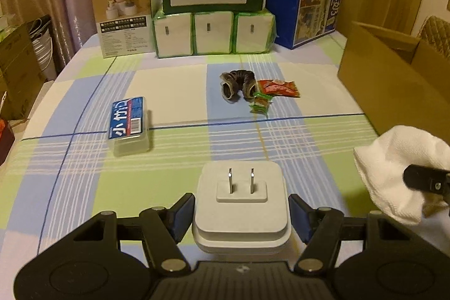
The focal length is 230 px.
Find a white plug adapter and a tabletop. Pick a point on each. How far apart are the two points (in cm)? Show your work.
White plug adapter: at (241, 209), depth: about 13.0 cm
Tabletop: at (173, 74), depth: about 42.0 cm
Offset across the image: about 21.1 cm
Depth offset = 42.0 - 13.0 = 29.0 cm
Total distance = sqrt(offset across the image^2 + depth offset^2) = sqrt(21.1^2 + 29.0^2) = 35.9 cm
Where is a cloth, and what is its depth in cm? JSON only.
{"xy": [402, 168], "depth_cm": 16.2}
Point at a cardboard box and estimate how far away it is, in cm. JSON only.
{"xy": [405, 93], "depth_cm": 26.3}
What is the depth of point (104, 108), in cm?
34.4
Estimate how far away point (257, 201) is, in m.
0.13
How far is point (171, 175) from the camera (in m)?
0.27
